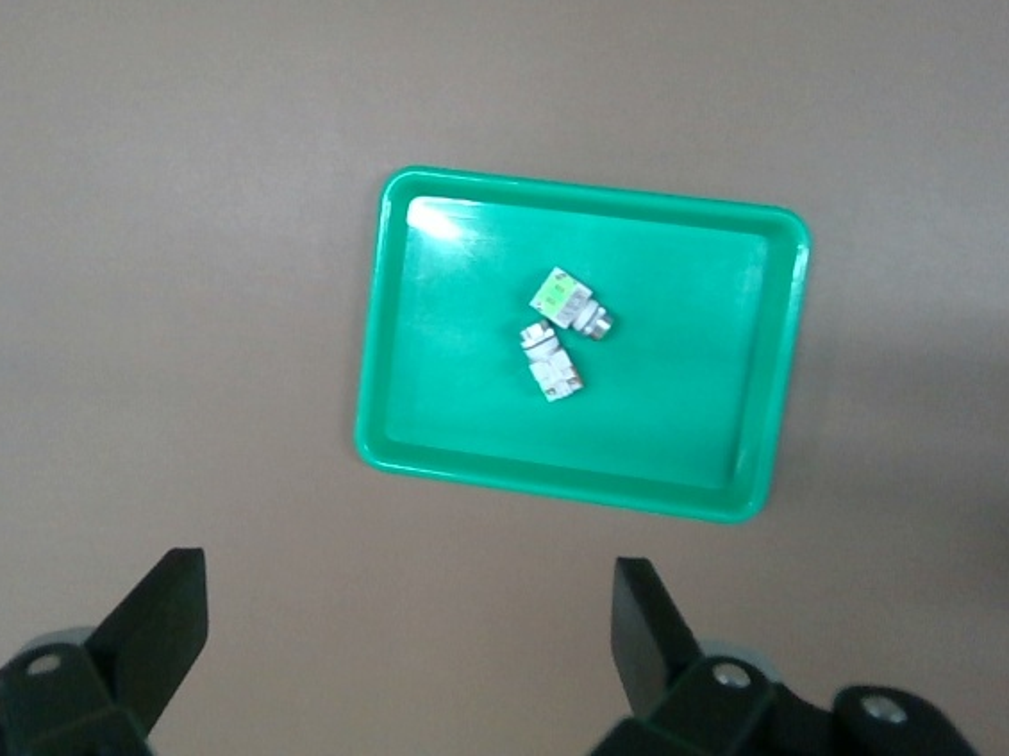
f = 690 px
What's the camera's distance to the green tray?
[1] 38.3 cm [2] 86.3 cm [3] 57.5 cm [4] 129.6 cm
3

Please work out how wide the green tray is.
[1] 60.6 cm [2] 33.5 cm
2

